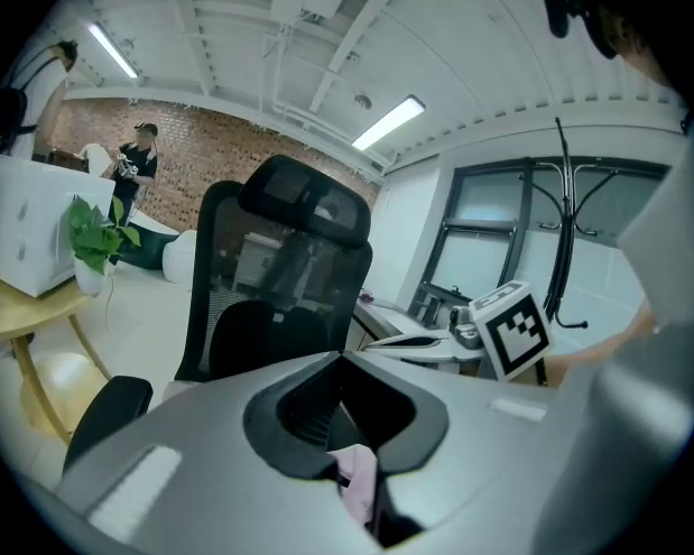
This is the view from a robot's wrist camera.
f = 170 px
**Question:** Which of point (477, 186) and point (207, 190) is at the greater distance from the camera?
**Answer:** Point (477, 186).

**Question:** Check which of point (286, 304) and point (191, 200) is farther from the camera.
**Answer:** Point (191, 200).

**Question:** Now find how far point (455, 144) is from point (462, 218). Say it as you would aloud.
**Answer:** Ninety-one centimetres.

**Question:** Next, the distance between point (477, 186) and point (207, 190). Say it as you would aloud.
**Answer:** Two hundred fifty-eight centimetres.

